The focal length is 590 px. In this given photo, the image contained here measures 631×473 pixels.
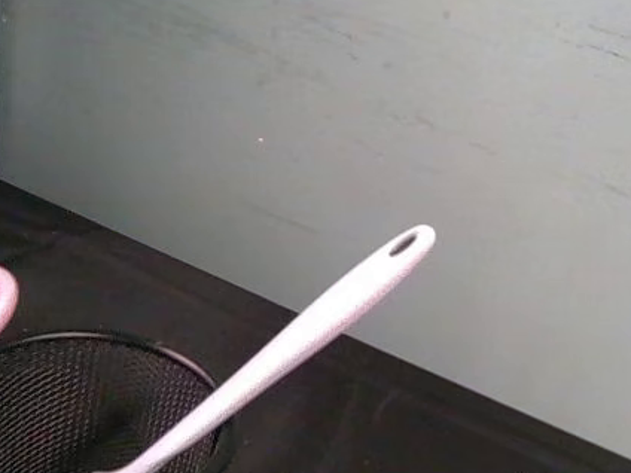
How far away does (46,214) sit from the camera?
52.9cm

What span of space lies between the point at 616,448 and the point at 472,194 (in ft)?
1.278

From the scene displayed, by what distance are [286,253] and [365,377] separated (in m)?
0.415

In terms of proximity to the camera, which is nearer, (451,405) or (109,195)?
(451,405)

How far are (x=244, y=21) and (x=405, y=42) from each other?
0.664 ft

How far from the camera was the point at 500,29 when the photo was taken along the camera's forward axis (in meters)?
0.625

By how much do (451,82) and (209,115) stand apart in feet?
1.057

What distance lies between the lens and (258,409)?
1.229ft

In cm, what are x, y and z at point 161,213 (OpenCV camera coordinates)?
(-22.3, -3.2, 88.0)

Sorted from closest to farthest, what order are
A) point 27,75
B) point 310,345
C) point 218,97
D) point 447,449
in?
1. point 310,345
2. point 447,449
3. point 218,97
4. point 27,75

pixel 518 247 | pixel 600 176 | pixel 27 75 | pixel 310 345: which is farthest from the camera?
pixel 27 75

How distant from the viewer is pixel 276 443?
13.84 inches

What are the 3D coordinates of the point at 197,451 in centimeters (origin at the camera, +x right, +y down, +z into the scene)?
(-4.1, 7.5, 20.2)

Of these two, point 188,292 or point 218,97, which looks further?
point 218,97

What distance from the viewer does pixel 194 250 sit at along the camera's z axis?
0.878 metres

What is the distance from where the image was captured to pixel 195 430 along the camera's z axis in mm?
196

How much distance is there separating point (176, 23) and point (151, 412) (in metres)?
0.640

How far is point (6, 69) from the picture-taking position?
2.949ft

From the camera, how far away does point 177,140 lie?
2.716 ft

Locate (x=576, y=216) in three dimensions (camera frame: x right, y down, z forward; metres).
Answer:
(0.297, -0.023, 0.648)

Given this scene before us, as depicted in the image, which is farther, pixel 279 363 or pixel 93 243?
pixel 93 243

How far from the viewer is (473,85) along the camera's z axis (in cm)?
65.2

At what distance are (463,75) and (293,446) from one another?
46.5 cm
